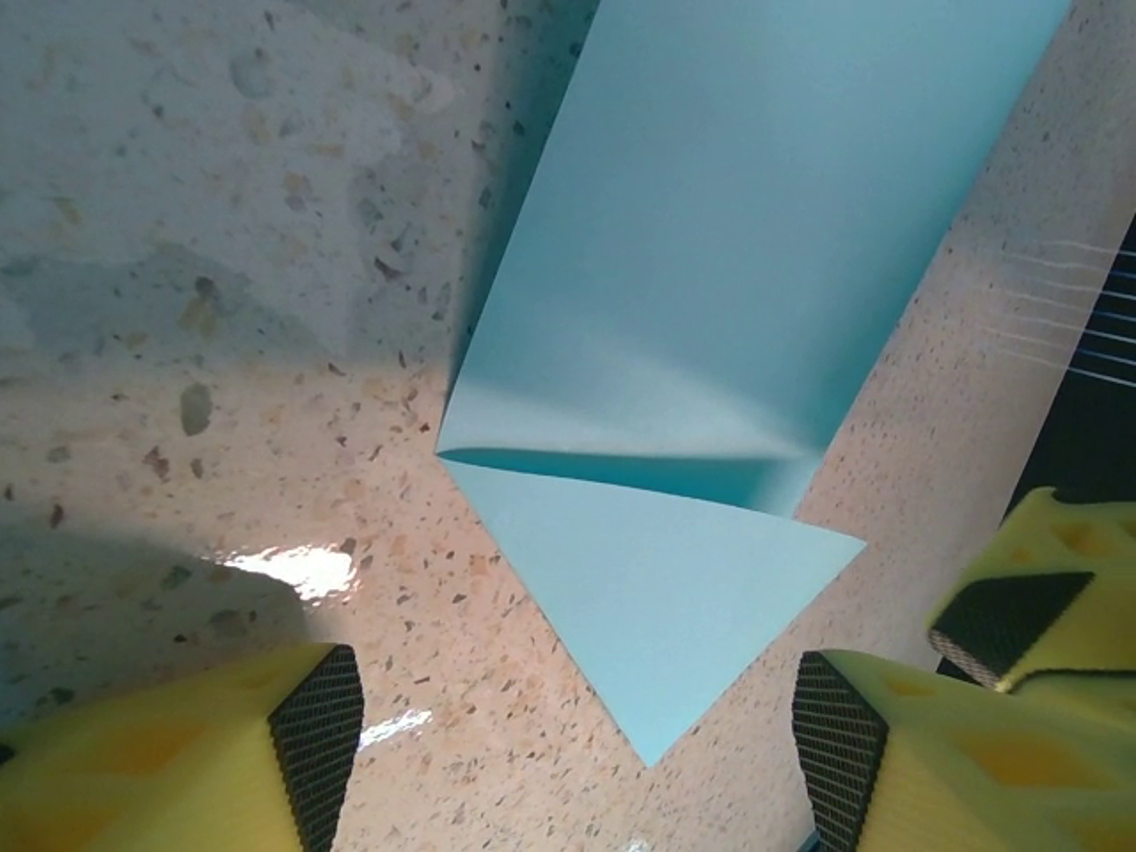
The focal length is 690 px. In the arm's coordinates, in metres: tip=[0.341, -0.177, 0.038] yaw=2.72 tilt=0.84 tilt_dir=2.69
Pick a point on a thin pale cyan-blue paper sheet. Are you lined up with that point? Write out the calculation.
Thin pale cyan-blue paper sheet: pixel (758, 164)
Spot straight below the gripper: (445, 582)
Offset right in the image ~ 0.073 m
Offset up in the image ~ 0.056 m
Image right, in the arm's axes = (cos(yaw), sin(yaw)) = (cos(2.72), sin(2.72)) = (-0.912, 0.409)
Image up, in the arm's axes = (-sin(yaw), cos(yaw)) = (-0.409, -0.912)
Move = offset right * image right + offset up * image up = 0.073 * (-0.912, 0.409) + 0.056 * (-0.409, -0.912) = (-0.089, -0.021) m
New position = tip + move = (0.341, -0.177) + (-0.089, -0.021) = (0.252, -0.198) m
Length of the move = sqrt((-0.089)**2 + (-0.021)**2) = 0.091 m
Lined up (within 0.02 m)? 0.091 >= 0.02, so no
